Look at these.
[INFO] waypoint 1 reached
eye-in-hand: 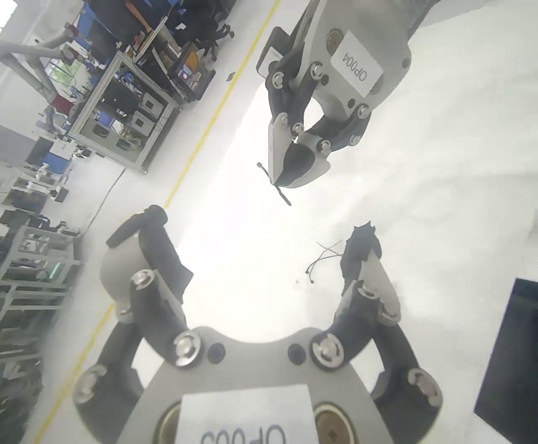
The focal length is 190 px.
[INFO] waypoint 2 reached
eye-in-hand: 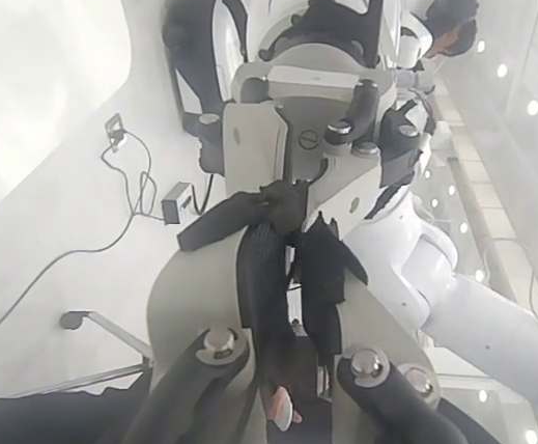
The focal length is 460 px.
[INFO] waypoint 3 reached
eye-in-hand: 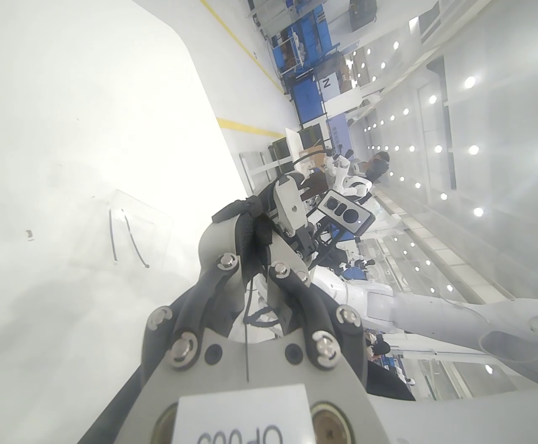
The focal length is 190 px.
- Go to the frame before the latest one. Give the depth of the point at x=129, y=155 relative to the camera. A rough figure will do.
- 196 centimeters.
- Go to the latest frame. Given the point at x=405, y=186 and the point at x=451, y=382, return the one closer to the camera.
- The point at x=451, y=382.
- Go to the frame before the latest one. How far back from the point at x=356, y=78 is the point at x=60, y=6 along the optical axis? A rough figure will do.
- 25 centimeters.
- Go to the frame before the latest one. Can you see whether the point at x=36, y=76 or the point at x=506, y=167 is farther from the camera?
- The point at x=506, y=167.
